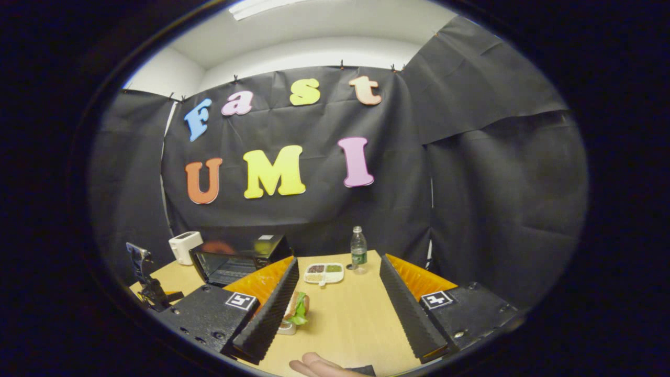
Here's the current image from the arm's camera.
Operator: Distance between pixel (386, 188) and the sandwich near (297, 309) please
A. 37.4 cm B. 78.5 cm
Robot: B
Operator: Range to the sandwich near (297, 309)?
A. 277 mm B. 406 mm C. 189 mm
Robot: A
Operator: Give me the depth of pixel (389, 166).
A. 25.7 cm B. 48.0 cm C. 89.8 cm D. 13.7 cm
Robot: C
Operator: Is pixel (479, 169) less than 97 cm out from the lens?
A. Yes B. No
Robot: A
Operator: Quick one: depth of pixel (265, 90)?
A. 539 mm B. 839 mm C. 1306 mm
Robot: B
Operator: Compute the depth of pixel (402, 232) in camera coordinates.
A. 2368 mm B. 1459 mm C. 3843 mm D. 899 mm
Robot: D
